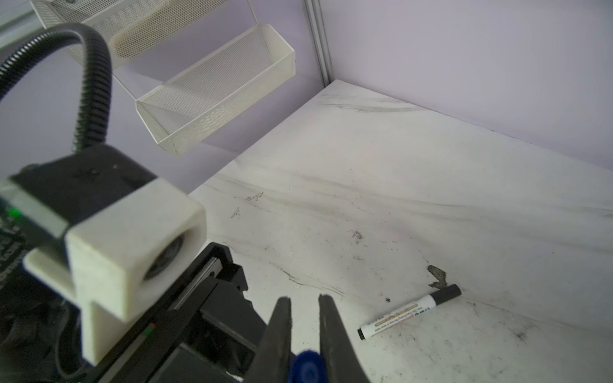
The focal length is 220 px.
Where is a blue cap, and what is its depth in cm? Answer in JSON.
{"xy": [301, 369], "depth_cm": 7.4}
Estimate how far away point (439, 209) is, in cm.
34.3
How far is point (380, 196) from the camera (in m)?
0.392
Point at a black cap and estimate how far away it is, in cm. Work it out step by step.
Location: (448, 293)
Edges: (434, 299), (459, 288)
Span in pixels = √((459 − 434)² + (299 − 288)²) = 27 px
Real span ≈ 3.4 cm
Depth = focal length × real span / span in pixels = 220 × 3.4 / 27 = 27.7 cm
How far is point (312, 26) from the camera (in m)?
0.600
